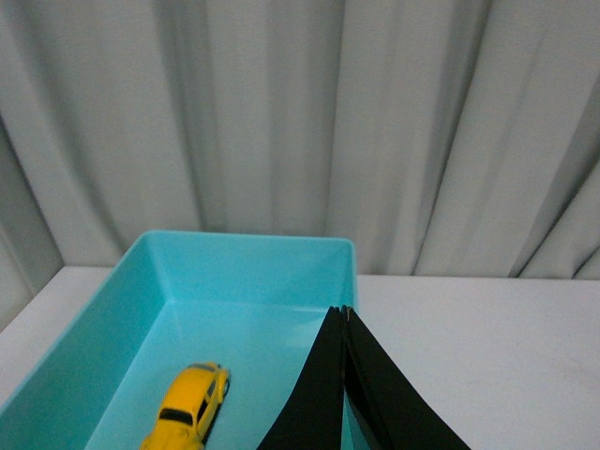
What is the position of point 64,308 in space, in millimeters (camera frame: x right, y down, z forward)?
(-295, 98, 465)

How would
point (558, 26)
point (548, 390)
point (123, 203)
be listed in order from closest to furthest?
point (558, 26), point (548, 390), point (123, 203)

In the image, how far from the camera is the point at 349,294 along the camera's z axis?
37.4cm

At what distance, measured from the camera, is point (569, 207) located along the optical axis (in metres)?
0.428

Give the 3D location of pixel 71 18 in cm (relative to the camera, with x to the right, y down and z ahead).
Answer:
(-21.1, -19.6, 34.3)

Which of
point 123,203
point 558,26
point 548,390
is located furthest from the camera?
point 123,203

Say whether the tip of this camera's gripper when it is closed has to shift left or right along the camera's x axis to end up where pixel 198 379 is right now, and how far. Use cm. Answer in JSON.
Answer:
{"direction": "left", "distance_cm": 9.7}

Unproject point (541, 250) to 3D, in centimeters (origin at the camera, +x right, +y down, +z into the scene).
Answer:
(31.1, 2.6, 47.8)

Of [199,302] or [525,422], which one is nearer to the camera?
[525,422]

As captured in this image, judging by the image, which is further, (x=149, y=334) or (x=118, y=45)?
(x=149, y=334)

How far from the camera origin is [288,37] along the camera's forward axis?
1.120ft

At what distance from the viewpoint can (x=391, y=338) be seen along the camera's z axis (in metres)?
0.427

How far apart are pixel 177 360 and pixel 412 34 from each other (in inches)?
15.47

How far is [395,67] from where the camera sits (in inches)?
13.64

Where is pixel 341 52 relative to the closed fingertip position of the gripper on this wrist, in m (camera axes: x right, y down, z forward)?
(0.029, -0.183, 0.236)

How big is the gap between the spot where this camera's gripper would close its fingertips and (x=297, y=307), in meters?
0.362

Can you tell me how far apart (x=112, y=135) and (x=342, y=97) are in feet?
0.827

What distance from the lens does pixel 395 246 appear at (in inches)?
18.90

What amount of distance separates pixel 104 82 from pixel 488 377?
49.8cm

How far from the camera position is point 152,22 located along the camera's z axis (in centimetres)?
32.9

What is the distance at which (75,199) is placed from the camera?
0.447m

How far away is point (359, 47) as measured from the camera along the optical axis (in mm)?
334

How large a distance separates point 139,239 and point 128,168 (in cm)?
8.7

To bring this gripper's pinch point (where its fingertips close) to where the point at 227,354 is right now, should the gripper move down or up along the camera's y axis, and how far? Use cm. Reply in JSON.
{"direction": "down", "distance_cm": 11.2}

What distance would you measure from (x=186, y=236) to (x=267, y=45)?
0.701 ft

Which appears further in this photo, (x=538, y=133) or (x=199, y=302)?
(x=199, y=302)

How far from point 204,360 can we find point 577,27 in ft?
1.526
